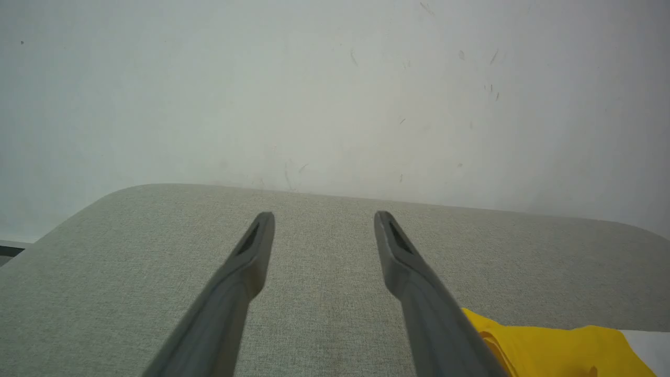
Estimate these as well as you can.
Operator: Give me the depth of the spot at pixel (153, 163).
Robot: It's about 589 millimeters away.
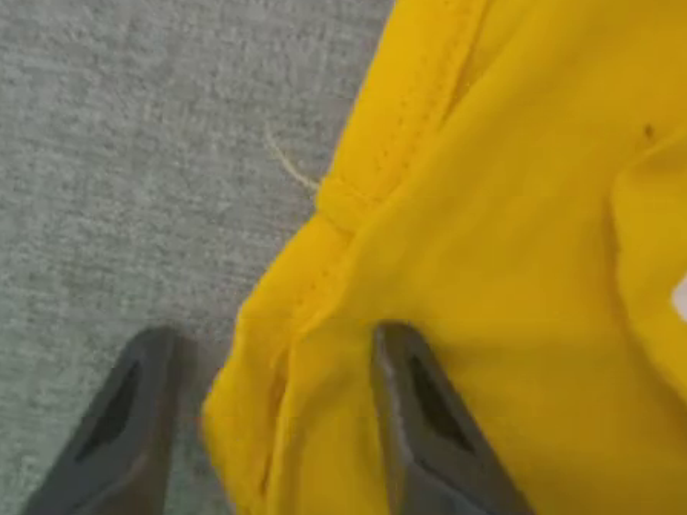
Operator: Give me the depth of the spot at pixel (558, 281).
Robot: It's about 105 millimeters away.
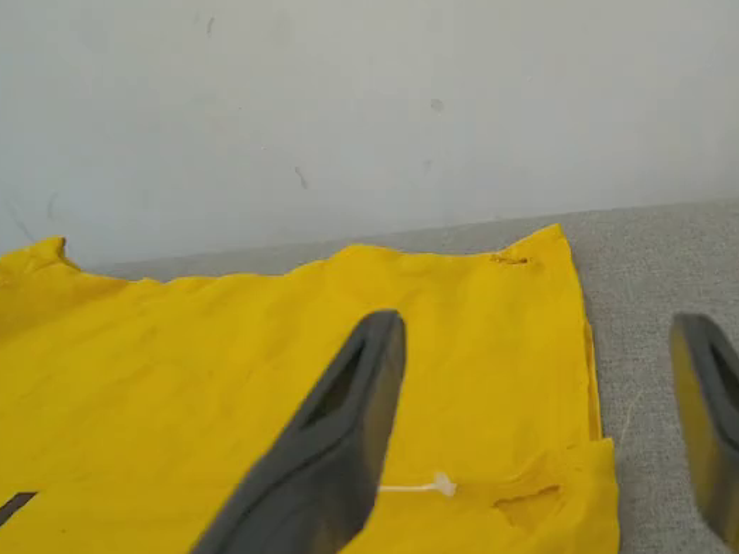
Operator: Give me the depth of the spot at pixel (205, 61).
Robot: It's about 552 millimeters away.
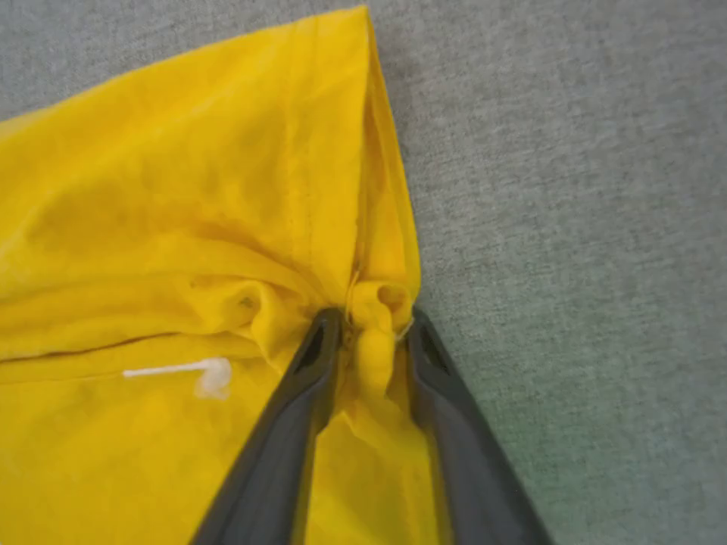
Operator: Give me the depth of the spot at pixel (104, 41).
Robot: It's about 110 millimeters away.
